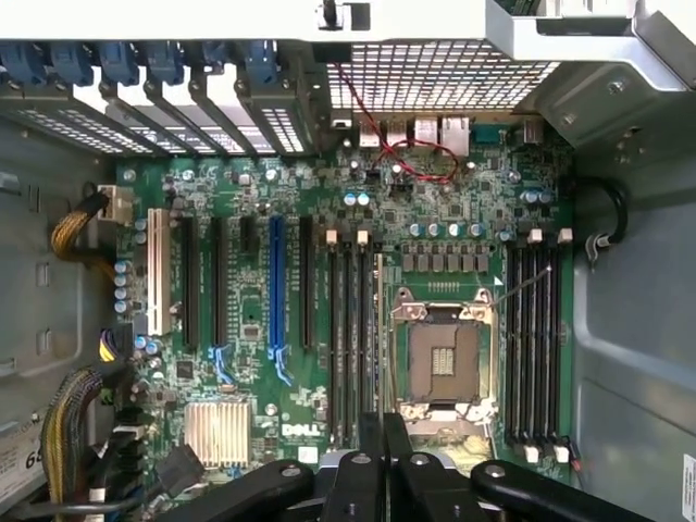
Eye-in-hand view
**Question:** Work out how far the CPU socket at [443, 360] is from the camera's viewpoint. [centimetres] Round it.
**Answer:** Approx. 30 cm

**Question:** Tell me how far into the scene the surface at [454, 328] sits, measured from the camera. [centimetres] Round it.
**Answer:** Approx. 30 cm

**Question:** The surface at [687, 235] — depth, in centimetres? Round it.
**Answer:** Approx. 20 cm

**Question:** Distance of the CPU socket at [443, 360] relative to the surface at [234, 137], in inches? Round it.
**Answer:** Approx. 8 in

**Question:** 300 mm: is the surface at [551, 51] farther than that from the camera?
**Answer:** No

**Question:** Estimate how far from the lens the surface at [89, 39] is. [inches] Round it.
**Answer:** Approx. 6 in

